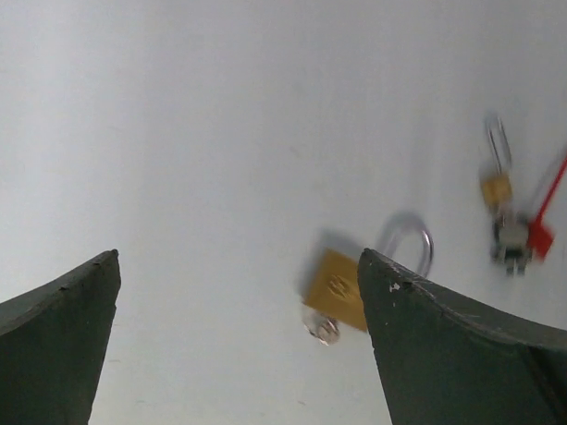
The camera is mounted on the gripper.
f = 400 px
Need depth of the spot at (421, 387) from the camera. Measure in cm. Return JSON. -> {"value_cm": 10.1}
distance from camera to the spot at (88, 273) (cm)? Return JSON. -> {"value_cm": 11.3}
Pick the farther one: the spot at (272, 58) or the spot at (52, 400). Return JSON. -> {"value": "spot at (272, 58)"}
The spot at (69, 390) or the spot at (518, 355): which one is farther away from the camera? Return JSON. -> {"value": "spot at (69, 390)"}
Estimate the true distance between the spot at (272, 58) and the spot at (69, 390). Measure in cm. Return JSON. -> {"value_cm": 28.0}
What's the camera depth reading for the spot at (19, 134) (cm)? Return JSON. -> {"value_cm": 24.6}
